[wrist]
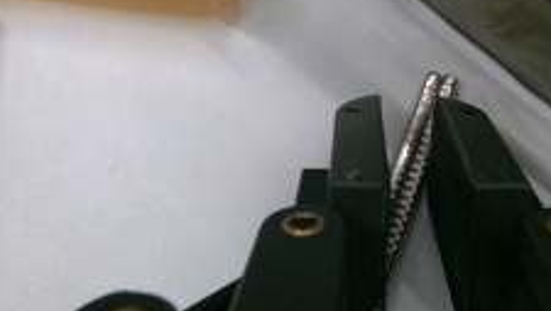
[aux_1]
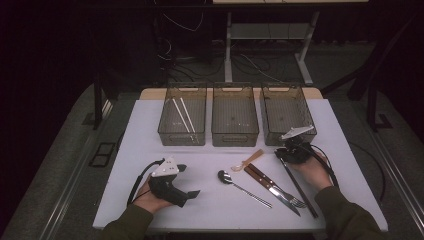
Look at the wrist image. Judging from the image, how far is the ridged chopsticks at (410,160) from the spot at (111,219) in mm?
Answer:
It comes to 62mm.
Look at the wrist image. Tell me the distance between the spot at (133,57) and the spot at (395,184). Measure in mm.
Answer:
Best guess: 68mm.
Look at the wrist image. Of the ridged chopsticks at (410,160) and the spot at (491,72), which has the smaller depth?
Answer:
The ridged chopsticks at (410,160), I think.
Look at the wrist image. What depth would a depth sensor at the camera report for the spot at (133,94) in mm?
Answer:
It's 121mm away.
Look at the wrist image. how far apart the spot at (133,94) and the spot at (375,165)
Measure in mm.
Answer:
Just about 66mm.
